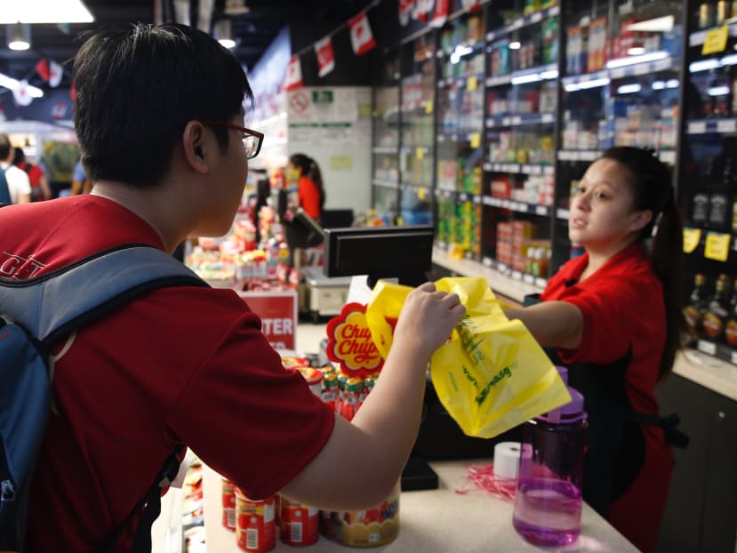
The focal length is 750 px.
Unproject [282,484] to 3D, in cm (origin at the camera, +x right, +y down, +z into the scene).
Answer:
(-11, 28, 99)

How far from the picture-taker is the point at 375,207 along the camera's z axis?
970 cm

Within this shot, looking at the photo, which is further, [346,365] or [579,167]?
[579,167]

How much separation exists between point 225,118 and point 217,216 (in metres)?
0.16

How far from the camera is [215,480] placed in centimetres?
198

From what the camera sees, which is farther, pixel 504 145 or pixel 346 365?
pixel 504 145

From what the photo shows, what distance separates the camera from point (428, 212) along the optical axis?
7.62m

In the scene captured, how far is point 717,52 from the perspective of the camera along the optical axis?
320cm

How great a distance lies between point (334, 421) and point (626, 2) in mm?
3804

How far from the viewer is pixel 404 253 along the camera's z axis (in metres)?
1.84

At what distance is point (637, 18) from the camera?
3939mm

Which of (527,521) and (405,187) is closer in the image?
(527,521)

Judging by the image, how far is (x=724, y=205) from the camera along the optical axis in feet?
10.6

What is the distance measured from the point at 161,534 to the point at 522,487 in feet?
3.26

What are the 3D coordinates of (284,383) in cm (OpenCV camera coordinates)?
(-11, 14, 101)

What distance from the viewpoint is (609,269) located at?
7.55ft

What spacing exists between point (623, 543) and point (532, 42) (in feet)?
13.7

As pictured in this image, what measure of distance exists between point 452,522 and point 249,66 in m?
21.6

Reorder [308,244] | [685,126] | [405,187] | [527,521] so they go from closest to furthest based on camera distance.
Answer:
[527,521] → [685,126] → [308,244] → [405,187]

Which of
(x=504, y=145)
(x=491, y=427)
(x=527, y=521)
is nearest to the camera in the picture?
(x=491, y=427)

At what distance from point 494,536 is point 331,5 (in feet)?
31.8

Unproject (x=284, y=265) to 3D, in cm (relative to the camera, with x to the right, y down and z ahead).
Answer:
(-46, -6, 407)

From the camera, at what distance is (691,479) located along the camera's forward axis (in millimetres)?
2972
